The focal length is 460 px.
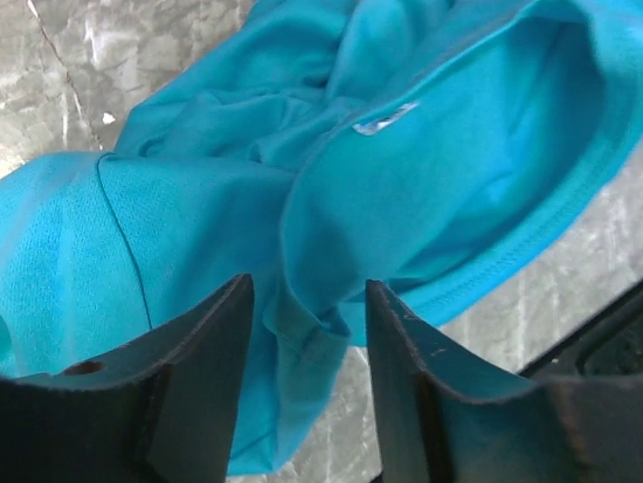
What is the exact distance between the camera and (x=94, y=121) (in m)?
0.22

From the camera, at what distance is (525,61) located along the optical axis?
216 millimetres

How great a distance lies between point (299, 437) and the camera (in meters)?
0.20

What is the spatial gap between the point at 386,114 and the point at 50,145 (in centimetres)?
15.4

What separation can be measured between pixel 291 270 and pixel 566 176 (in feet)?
0.47

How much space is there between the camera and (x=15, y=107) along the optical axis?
0.20 metres

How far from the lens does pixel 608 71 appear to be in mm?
171

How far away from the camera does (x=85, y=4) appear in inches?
8.33

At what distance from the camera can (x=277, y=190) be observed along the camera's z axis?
173mm

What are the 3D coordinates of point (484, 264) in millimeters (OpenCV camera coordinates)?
(83, 12, 233)

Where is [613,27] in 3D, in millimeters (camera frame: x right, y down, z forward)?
(105, -77, 160)

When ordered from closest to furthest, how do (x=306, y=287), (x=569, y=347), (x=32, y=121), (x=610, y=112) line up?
(x=306, y=287) < (x=610, y=112) < (x=32, y=121) < (x=569, y=347)

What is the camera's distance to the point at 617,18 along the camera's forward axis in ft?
0.53

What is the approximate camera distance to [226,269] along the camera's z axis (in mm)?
176

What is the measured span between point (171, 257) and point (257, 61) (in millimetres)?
114

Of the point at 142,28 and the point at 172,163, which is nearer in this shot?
the point at 172,163

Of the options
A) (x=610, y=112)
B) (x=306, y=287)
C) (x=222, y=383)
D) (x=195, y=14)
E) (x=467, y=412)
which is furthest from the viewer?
(x=195, y=14)

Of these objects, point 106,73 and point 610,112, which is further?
point 106,73

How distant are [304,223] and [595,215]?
0.974 feet

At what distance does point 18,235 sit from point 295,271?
102 mm

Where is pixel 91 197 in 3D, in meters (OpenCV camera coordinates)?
(-0.082, -0.016, 0.163)

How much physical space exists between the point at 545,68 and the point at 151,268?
0.20 m

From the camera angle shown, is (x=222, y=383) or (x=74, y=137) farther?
(x=74, y=137)
